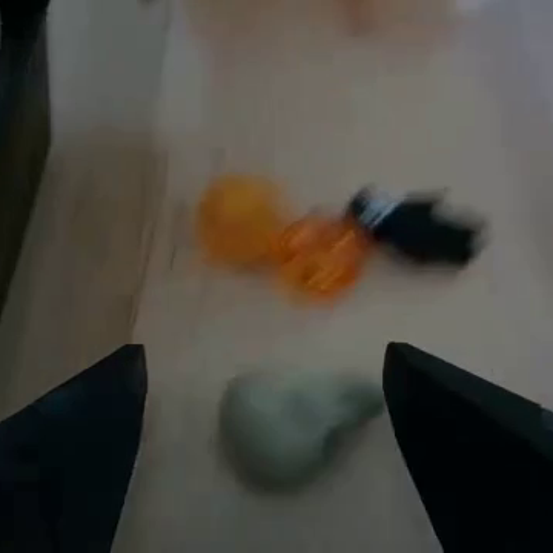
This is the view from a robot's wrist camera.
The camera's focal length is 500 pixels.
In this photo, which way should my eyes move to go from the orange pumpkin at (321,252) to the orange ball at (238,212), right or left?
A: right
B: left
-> B: left
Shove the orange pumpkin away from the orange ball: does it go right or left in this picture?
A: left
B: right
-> B: right
